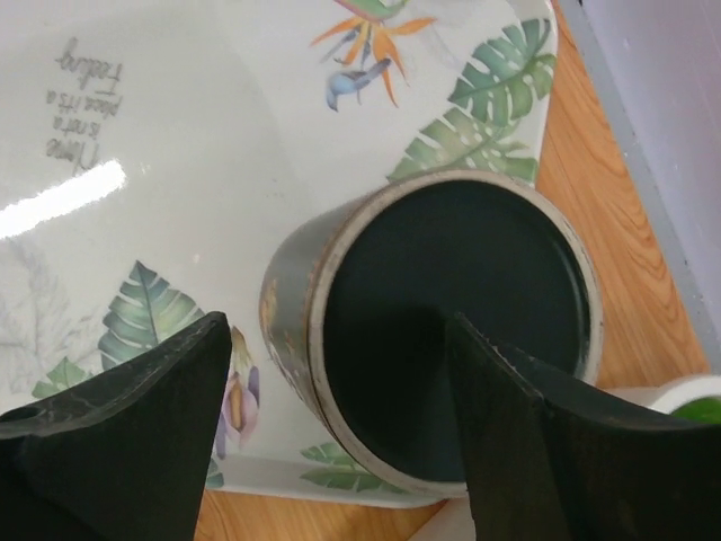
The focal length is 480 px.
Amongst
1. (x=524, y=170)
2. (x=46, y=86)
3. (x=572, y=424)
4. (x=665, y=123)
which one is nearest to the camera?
(x=572, y=424)

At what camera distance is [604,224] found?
30.9cm

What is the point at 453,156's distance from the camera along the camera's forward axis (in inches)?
10.82

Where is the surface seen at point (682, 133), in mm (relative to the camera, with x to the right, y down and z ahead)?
(194, -83, 299)

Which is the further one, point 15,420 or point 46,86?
point 46,86

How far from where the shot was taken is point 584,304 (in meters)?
0.169

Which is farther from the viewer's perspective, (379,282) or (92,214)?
(92,214)

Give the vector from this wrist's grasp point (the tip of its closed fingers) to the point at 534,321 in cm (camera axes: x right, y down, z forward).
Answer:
(7.1, 0.0, 1.5)

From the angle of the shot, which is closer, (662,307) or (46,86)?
(46,86)

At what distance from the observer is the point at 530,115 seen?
28.7 centimetres

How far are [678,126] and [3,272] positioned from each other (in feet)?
1.227

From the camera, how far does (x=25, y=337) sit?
0.209 m

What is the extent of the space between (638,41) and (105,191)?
0.314 m

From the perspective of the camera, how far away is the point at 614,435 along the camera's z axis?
5.7 cm

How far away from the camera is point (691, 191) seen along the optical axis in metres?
0.310

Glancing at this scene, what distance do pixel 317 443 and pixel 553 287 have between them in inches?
5.77

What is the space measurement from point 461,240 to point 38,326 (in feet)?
0.622

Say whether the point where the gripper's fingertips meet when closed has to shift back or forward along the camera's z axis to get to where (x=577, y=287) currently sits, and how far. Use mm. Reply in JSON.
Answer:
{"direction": "forward", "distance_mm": 19}

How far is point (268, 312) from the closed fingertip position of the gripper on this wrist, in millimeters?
74

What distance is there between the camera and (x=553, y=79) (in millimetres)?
298

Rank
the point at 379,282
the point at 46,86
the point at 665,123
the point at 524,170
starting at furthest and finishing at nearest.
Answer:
the point at 665,123 → the point at 524,170 → the point at 46,86 → the point at 379,282

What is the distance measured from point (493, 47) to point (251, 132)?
6.01 inches

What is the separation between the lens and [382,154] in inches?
10.31

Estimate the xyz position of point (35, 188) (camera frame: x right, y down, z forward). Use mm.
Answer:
(-148, -37, 211)

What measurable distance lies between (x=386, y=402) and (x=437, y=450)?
0.076ft

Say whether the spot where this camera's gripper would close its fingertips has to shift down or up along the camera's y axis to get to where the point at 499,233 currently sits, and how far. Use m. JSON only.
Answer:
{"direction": "up", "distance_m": 0.029}

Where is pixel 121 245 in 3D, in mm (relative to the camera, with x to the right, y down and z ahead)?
(-113, -12, 222)
